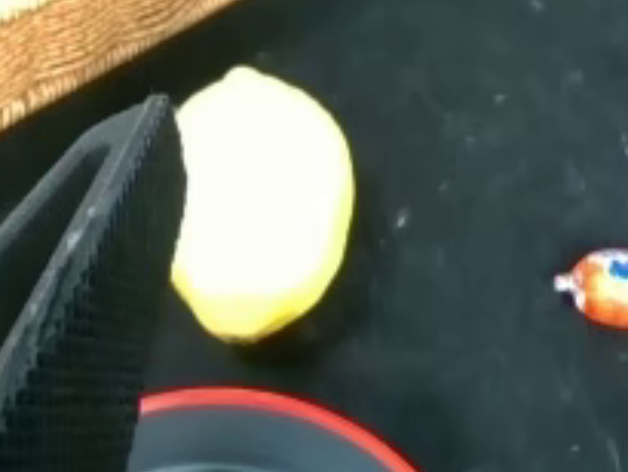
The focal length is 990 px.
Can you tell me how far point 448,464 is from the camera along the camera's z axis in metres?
0.335

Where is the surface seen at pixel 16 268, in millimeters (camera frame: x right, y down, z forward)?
(-26, 3, 95)

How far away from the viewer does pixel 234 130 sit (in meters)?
0.313

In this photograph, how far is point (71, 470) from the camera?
9.3cm

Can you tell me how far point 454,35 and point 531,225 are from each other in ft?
0.284

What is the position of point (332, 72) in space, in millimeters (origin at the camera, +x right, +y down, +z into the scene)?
(8, -64, 385)

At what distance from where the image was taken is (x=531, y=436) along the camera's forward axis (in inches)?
13.43

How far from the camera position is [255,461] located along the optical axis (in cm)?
32.2

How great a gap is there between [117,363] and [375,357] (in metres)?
0.247

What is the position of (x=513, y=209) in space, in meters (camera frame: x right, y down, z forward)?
(0.077, -0.010, 0.372)

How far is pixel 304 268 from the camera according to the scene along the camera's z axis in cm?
30.8

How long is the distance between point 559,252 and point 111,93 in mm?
175

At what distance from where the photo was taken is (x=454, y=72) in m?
0.392

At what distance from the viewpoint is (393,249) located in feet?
1.184

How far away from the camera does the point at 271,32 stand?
1.274ft
